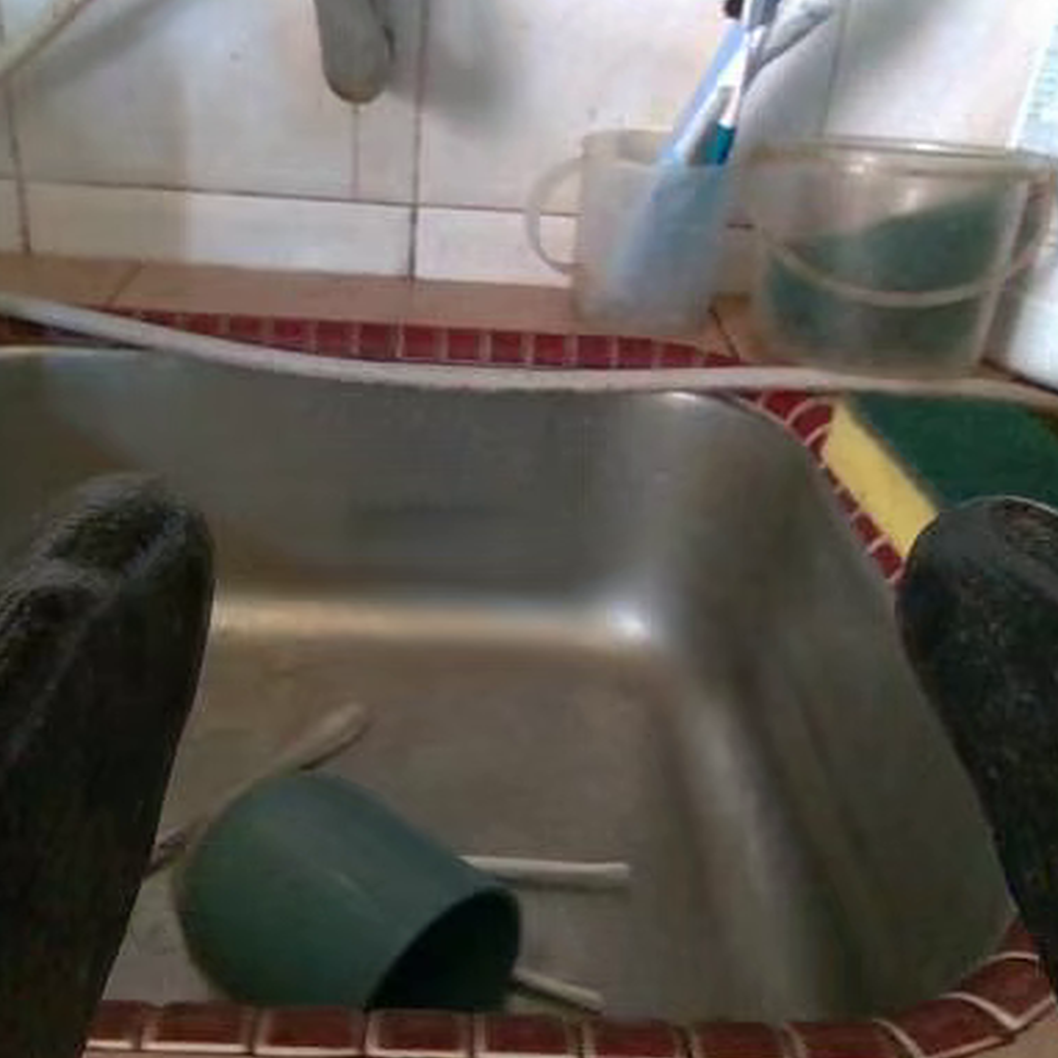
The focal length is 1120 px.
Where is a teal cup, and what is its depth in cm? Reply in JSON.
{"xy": [317, 898], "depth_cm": 33.6}
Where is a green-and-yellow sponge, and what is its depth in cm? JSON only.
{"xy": [912, 455], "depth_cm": 36.5}
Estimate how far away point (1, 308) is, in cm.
47.0
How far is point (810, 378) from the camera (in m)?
0.458
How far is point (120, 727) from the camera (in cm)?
8.1
